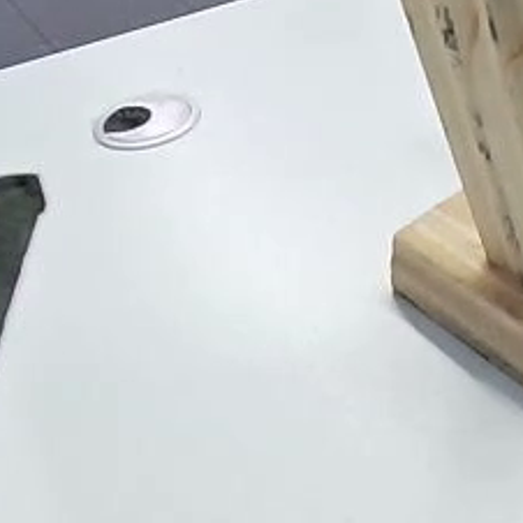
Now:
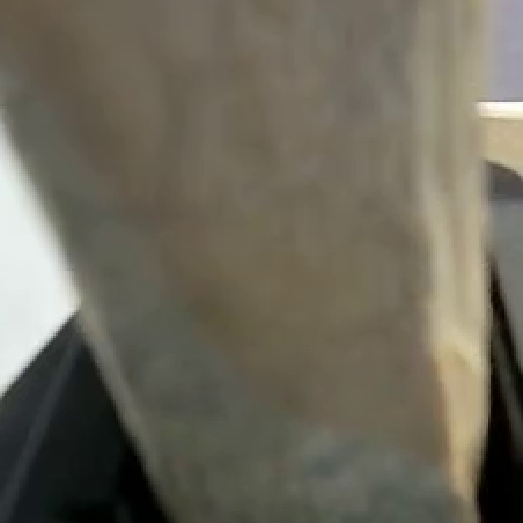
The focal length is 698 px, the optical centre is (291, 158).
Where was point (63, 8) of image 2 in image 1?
moved
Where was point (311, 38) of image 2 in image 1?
moved
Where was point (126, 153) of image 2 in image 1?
moved
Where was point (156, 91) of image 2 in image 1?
moved
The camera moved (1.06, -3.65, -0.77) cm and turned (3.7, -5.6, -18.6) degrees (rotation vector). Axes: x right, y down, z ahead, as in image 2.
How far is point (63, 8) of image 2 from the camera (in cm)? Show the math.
In image 1: it moved, so can't triangulate
Depth ≈ 4.3 cm
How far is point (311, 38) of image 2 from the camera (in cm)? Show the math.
In image 1: it moved, so can't triangulate
Depth ≈ 4.5 cm
